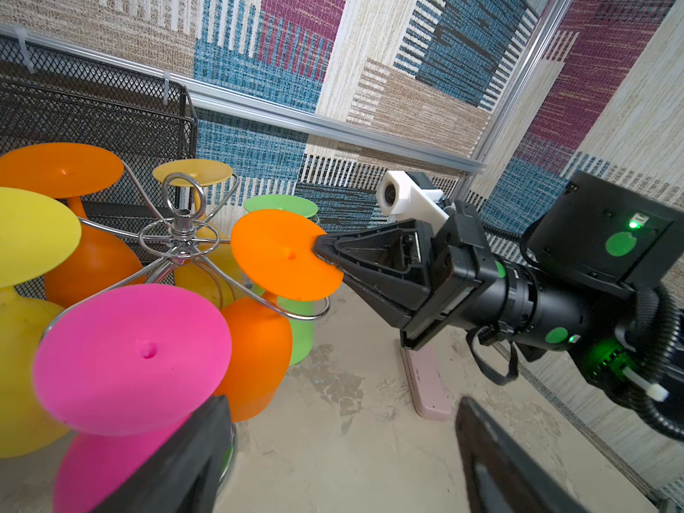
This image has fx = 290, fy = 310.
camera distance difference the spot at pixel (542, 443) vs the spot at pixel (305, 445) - 15.7 cm
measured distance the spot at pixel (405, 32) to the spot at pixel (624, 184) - 55.1 cm
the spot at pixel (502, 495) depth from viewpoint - 7.2 cm
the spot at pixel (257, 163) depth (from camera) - 54.1 cm
